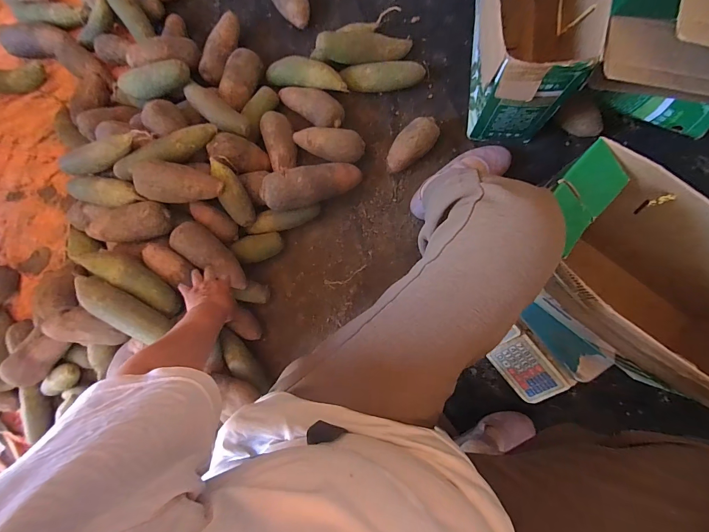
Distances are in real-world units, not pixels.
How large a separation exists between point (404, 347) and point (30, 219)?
1024 millimetres

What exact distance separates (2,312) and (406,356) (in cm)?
99.7

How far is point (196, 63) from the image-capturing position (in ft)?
2.564

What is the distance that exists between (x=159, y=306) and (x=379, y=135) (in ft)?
1.896

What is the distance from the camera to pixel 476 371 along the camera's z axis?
28.01 inches

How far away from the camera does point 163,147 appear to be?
661 millimetres

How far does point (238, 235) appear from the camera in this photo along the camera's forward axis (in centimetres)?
73.2

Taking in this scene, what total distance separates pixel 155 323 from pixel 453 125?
28.45 inches

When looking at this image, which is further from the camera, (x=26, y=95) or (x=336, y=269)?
(x=26, y=95)

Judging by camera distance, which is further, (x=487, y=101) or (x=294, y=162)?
(x=294, y=162)

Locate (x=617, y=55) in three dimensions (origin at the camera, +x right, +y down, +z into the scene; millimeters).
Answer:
(385, -308, 494)

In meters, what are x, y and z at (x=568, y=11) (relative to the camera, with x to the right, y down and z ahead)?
(0.390, -0.463, 0.615)

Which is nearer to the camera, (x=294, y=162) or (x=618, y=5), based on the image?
(x=618, y=5)

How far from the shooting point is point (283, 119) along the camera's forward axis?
76.2 centimetres

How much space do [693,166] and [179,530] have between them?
38.64 inches

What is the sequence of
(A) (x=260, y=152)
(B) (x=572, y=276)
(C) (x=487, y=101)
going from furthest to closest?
(A) (x=260, y=152), (C) (x=487, y=101), (B) (x=572, y=276)

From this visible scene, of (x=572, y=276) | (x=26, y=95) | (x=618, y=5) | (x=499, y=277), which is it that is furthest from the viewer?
(x=26, y=95)

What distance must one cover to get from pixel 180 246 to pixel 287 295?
0.242m

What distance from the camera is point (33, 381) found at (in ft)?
2.202

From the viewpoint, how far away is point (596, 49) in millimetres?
507

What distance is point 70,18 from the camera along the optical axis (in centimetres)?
84.0

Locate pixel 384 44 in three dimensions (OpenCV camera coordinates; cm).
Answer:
(6.5, -47.7, 72.7)

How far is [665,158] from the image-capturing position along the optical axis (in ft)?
2.303
